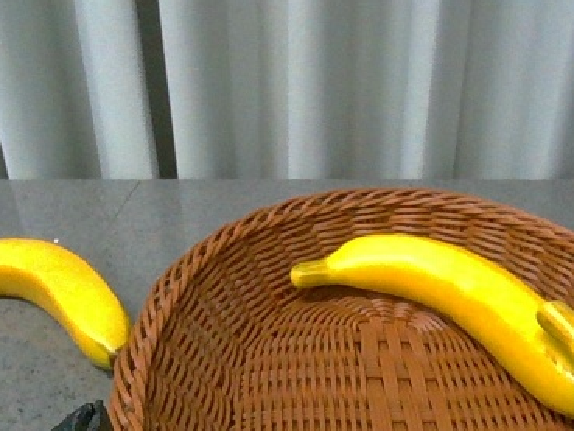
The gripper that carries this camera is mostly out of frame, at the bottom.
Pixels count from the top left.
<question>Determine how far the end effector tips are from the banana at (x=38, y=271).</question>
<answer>34.2 centimeters</answer>
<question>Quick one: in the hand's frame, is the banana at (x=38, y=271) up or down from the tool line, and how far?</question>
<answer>12.6 centimeters down</answer>
